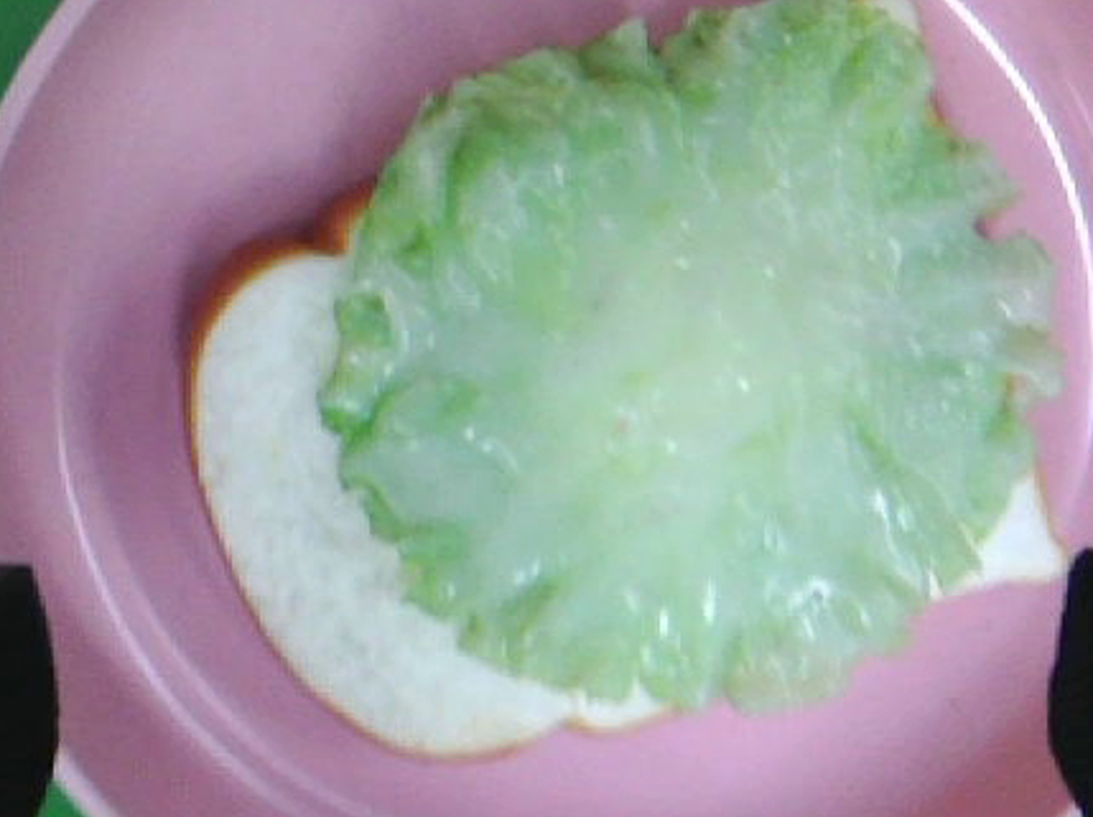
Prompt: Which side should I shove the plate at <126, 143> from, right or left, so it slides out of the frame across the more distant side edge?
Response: Left.

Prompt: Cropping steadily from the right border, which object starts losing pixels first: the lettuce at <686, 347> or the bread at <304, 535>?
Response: The lettuce.

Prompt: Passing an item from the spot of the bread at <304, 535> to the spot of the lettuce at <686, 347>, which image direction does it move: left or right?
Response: Right.

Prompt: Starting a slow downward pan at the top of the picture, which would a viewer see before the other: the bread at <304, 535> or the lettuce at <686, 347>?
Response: The lettuce.

